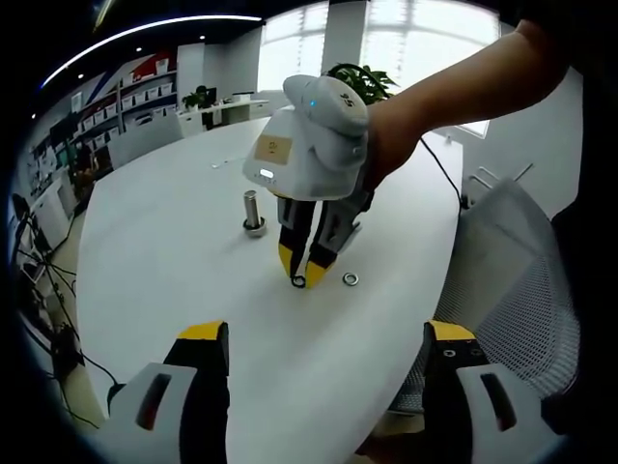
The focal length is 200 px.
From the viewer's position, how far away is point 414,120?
0.140 metres

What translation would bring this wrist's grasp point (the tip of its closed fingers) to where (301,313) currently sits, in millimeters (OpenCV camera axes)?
(-22, 23, 92)

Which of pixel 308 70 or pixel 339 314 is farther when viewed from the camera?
pixel 308 70

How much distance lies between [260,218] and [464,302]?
31.7 centimetres

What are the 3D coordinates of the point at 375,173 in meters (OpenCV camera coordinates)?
(0.045, -0.051, 0.155)

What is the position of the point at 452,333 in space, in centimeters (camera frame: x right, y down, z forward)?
(7.5, 5.4, 8.8)

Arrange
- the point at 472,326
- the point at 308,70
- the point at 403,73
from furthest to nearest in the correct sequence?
the point at 308,70 > the point at 403,73 > the point at 472,326

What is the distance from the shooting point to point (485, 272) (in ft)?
0.757

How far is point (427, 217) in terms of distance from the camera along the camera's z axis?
377 millimetres

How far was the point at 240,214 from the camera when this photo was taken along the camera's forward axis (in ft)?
1.082

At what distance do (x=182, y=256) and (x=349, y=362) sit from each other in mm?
256

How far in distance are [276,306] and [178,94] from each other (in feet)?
14.787

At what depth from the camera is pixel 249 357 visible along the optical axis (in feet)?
0.536

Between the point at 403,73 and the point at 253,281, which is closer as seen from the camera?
the point at 253,281

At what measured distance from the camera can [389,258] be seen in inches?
11.09

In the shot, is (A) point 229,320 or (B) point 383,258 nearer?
(A) point 229,320

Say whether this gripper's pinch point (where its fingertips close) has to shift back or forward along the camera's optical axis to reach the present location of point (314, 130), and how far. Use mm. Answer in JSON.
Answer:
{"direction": "back", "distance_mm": 25}

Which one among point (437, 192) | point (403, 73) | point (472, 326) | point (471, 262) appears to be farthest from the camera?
point (403, 73)

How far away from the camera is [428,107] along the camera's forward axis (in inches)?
5.30

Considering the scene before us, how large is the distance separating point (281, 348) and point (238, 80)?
439.5 centimetres

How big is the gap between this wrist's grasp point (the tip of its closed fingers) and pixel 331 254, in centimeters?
8.8

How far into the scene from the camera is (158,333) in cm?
15.6

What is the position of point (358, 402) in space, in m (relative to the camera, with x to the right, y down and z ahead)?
(0.036, 0.149, 0.138)

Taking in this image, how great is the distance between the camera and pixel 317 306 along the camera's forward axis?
8.48 inches

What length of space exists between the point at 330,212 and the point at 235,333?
153mm

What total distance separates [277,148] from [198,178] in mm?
438

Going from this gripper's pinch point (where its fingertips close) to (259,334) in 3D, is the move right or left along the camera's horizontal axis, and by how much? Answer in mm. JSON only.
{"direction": "left", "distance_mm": 63}
